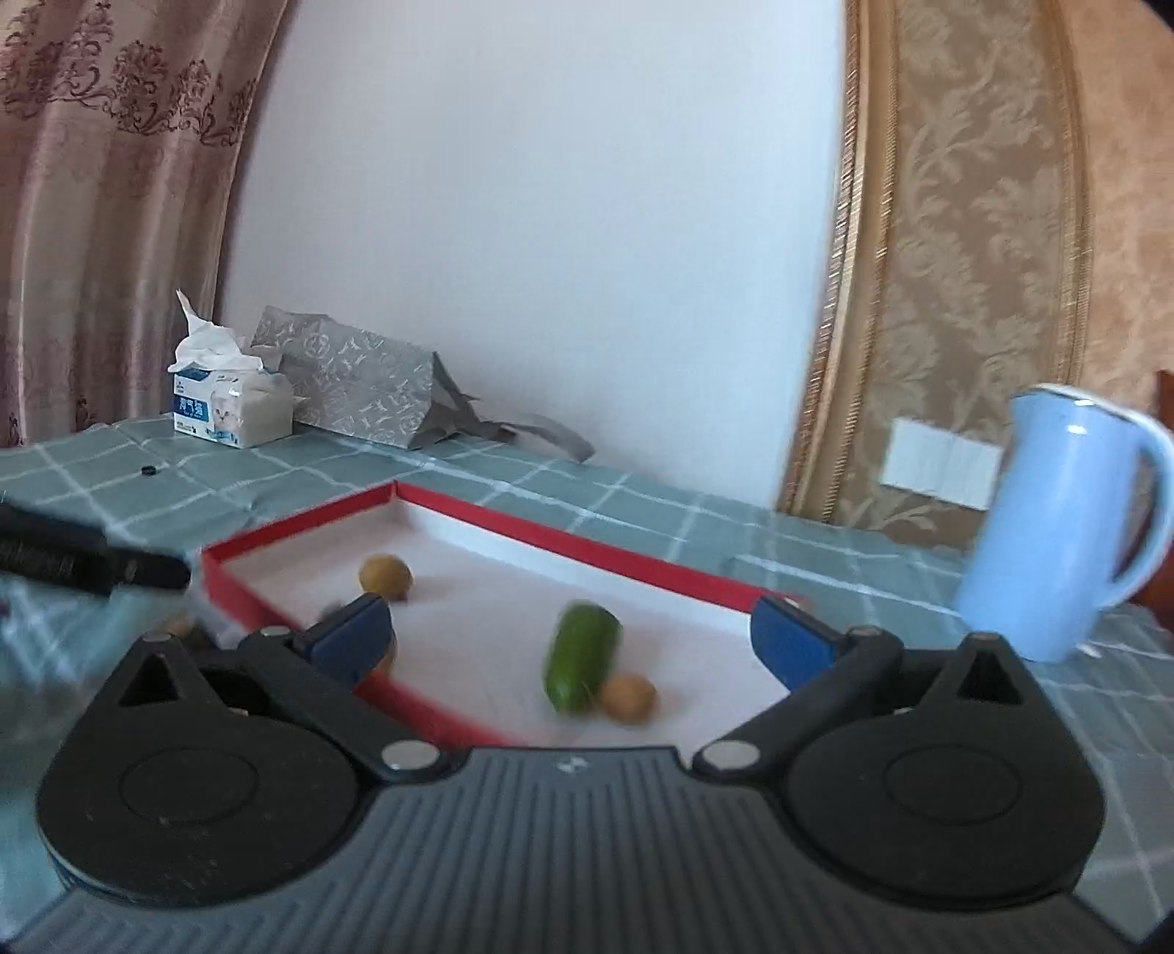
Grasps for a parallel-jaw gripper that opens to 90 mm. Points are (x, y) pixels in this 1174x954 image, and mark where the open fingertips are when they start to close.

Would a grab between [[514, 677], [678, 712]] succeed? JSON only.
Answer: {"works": true}

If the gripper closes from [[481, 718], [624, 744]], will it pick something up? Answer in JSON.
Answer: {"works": false, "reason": "misses"}

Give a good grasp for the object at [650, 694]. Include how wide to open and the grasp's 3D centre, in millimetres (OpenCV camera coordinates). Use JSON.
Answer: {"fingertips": [[522, 665], [677, 704]], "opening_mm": 81, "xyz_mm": [15, 112, 259]}

